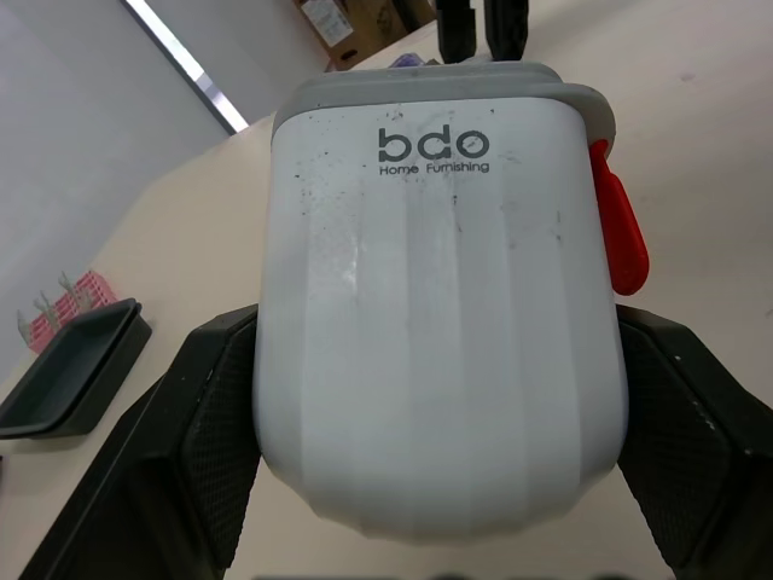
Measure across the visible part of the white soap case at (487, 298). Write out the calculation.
True span ≈ 5.8 cm
Edge pixels: (258, 310), (612, 293)
Apparent span = √((612 − 258)² + (310 − 293)²) = 354 px
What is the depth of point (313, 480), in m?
0.07
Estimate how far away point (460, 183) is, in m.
0.08
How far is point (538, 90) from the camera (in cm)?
8.5
